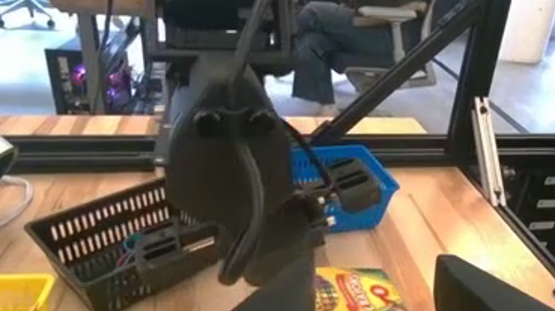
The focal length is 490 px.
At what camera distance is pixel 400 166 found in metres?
0.689

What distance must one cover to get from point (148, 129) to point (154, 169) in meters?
0.128

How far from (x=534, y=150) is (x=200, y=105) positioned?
25.09 inches

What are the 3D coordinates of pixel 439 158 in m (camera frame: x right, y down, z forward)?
(0.239, 0.004, 0.694)

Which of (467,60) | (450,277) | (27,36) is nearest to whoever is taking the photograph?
(450,277)

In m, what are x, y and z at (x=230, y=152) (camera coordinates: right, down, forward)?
(-0.021, -0.001, 0.236)

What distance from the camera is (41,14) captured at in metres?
4.503

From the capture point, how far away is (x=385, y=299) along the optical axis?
427 millimetres

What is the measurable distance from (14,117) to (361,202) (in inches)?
25.25

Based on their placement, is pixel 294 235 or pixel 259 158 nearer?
pixel 259 158

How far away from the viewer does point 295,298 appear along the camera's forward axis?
81 mm

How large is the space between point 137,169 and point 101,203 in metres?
0.169

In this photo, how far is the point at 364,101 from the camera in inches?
25.28

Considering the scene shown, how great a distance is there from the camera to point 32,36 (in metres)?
4.304

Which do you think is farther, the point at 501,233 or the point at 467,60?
the point at 467,60

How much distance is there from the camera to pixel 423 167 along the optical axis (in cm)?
68.9

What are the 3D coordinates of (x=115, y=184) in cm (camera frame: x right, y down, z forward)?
(-19.6, 3.6, 62.2)

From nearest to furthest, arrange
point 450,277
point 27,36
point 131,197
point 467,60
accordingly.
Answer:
point 450,277, point 131,197, point 467,60, point 27,36

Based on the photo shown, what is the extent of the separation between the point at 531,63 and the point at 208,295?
4456 millimetres

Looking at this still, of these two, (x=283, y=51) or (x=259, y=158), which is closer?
(x=259, y=158)

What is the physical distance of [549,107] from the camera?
3233 millimetres

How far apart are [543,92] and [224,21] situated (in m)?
3.862

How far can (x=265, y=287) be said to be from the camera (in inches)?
3.41
